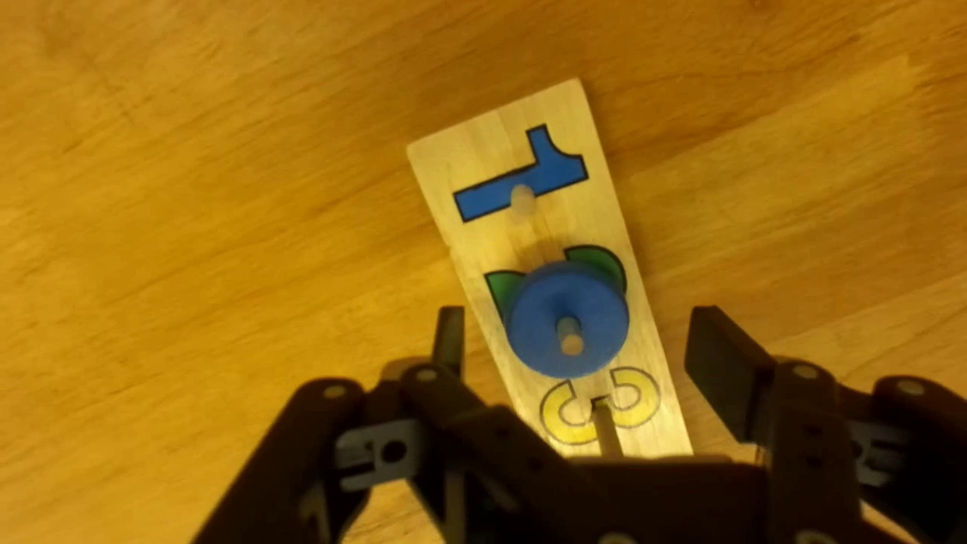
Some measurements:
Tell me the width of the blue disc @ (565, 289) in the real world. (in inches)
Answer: About 1.5 in.
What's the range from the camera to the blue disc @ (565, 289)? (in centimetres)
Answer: About 17.0 cm.
